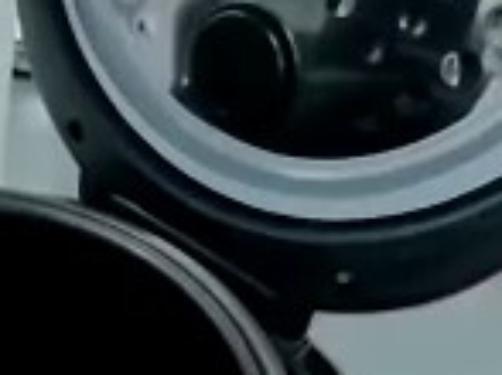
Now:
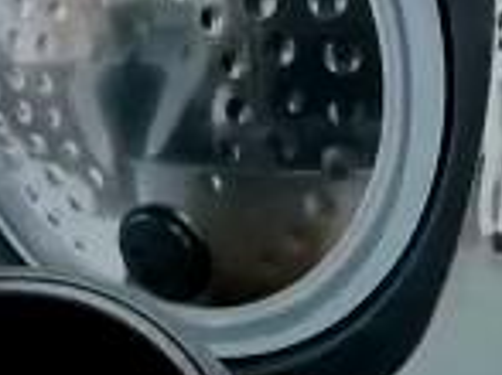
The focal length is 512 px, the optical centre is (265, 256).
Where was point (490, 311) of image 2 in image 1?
[466, 315]
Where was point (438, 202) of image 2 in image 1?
out of view
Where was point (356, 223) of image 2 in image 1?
[494, 103]
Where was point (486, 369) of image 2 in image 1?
[436, 366]
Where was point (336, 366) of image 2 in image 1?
[401, 255]
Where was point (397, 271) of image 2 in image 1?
out of view
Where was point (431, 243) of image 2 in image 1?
out of view
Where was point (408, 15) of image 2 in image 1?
out of view
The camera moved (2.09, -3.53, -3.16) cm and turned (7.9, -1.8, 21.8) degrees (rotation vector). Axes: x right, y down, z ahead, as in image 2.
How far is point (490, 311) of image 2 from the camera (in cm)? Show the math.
In image 1: (466, 315)
Lens distortion: too large to triangulate
Estimated depth ≈ 174.7 cm
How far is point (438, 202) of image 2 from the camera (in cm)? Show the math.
In image 1: out of view, so can't triangulate
Estimated depth ≈ 14.4 cm
